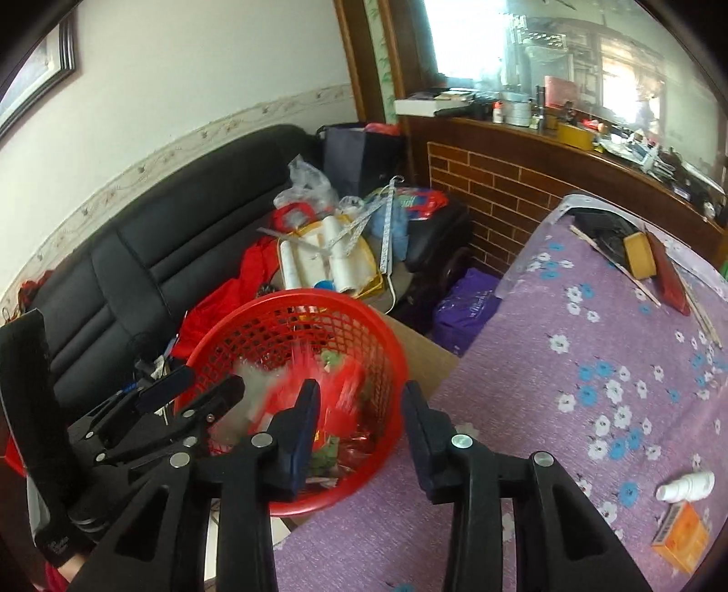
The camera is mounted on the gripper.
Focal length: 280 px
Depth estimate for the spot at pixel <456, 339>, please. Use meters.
Roughly 0.871m.

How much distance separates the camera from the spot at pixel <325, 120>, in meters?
Roughly 1.155m.

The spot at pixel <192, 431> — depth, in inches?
Roughly 4.4in.

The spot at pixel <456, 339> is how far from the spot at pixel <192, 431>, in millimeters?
Roughly 859mm.

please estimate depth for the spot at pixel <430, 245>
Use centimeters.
Roughly 81.2cm.

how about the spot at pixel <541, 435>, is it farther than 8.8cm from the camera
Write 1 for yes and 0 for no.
1

